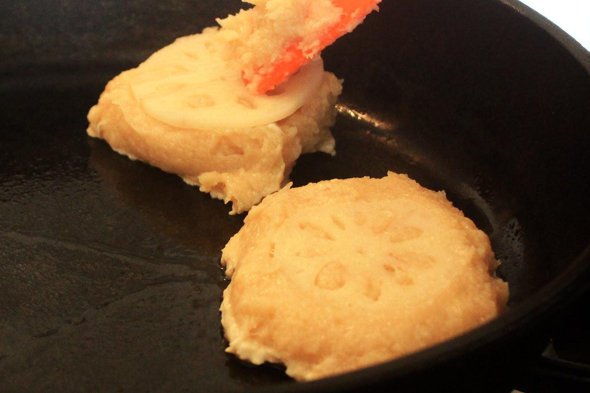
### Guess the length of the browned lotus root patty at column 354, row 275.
90 mm

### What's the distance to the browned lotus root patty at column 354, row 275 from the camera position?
454 mm

